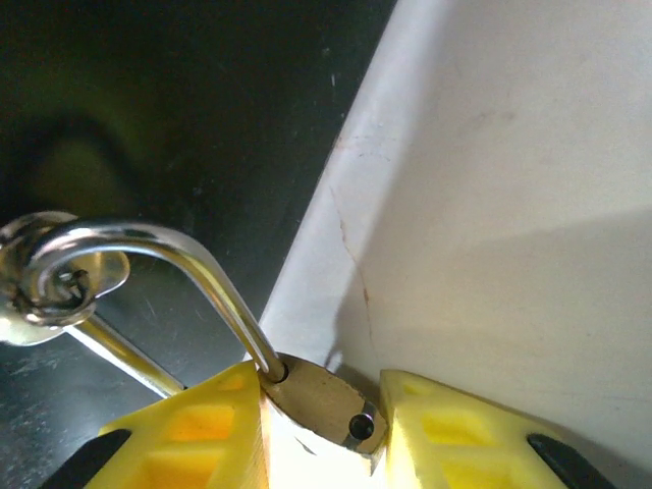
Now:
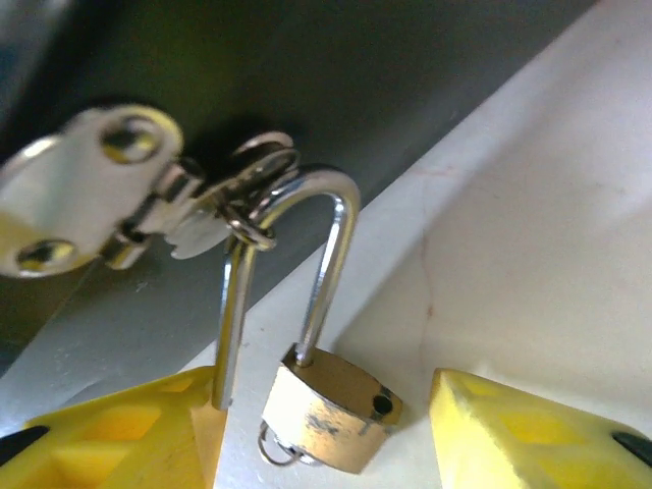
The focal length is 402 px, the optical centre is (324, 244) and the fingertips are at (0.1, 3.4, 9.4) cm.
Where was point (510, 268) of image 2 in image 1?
[422, 233]
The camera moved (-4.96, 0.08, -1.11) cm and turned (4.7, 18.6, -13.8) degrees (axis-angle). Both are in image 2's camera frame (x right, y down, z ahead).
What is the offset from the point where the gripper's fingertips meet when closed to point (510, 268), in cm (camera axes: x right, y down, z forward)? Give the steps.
Same point in image 1: (422, 233)
Lens distortion: small
Without the rotation = (422, 233) rotated by (-4.7, -18.6, 13.8) degrees = (287, 273)
Disparity in x = 287 − 510 = -223 px
Pixels from centre = 287 − 324 = -37 px
Depth = (focal length × move right − pixels from centre × move ahead) ÷ disparity = (402 × (-4.96) − (-37) × (-1.11)) ÷ (-223) = (-1993.92 − 41.07) ÷ (-223) = -2034.99 ÷ (-223) = 9.1 cm
Right of the camera = (x − centre x) × depth ÷ focal length = (510 − 324) × 9.1 ÷ 402 = 4.2 cm
Down from the camera = (y − centre y) × depth ÷ focal length = (268 − 244) × 9.1 ÷ 402 = 0.5 cm
Offset = (right, down, depth) − fingertips = (4.2, 0.5, 9.1) − (0.1, 3.4, 9.4) = (4.1, -2.9, -0.3) cm
Between the fingers? no
